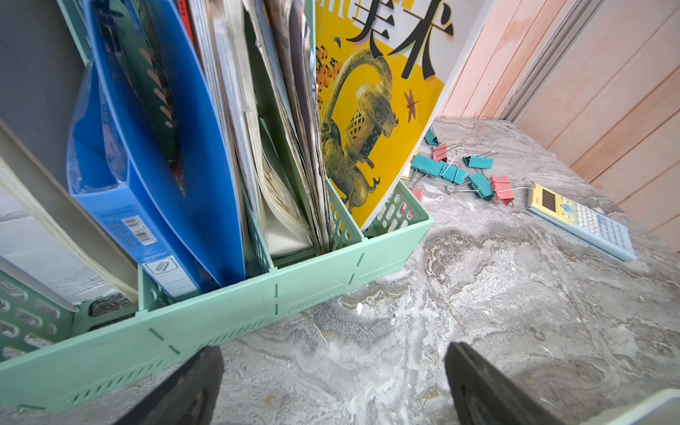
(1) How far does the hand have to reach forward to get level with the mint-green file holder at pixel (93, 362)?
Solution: 3.0 centimeters
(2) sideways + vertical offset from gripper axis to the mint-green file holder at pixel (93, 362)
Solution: left by 14.7 centimeters / down by 5.1 centimeters
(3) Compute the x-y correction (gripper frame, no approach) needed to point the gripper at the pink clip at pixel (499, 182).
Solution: right by 28.3 centimeters / down by 4.4 centimeters
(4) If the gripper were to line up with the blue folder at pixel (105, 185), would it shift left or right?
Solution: left
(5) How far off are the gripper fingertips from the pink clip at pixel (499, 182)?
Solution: 43.3 centimeters
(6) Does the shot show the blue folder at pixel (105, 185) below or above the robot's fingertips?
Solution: above
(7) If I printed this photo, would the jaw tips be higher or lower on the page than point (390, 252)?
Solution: lower
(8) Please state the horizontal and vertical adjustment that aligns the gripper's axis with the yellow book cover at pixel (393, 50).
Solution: right by 5.2 centimeters / up by 11.6 centimeters
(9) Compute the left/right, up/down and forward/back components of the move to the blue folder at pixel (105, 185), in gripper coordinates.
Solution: left by 9.9 centimeters / up by 5.4 centimeters / forward by 3.5 centimeters
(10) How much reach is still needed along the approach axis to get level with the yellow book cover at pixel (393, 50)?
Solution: 18.5 centimeters
